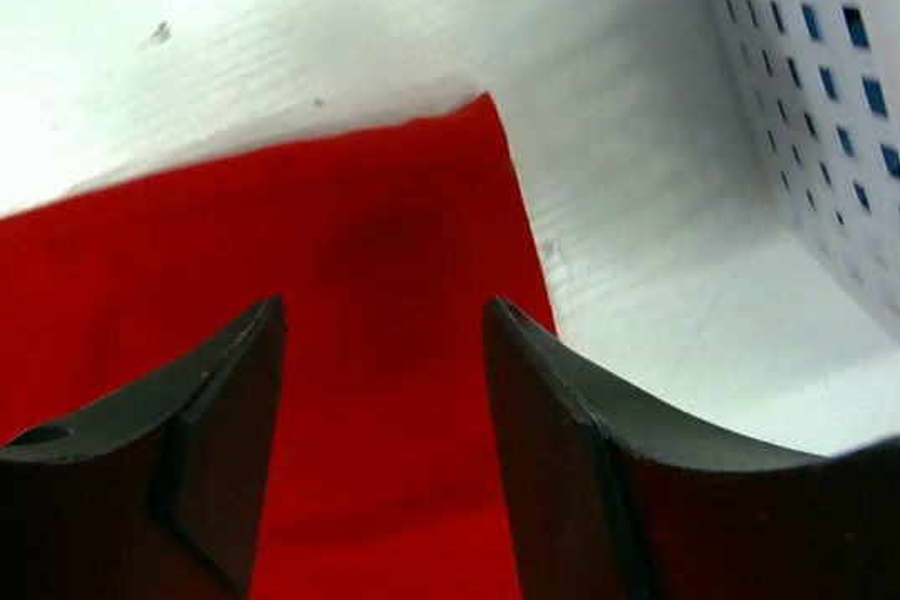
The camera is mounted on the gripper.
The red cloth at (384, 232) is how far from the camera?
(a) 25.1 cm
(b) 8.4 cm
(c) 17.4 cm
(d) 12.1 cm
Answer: (c)
